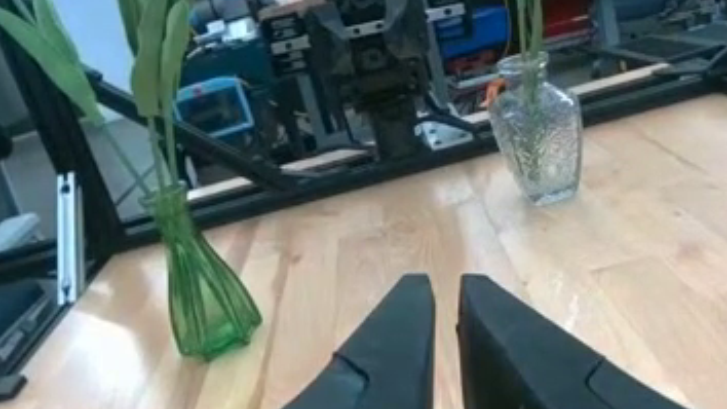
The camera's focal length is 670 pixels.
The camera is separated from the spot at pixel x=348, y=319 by 19.6 inches.
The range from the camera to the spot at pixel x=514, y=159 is 22.3 inches.
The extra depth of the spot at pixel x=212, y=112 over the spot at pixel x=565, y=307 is 92.2 inches.
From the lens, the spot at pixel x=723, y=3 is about 167.7 inches away.
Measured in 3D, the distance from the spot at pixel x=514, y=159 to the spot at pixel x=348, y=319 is 7.9 inches.
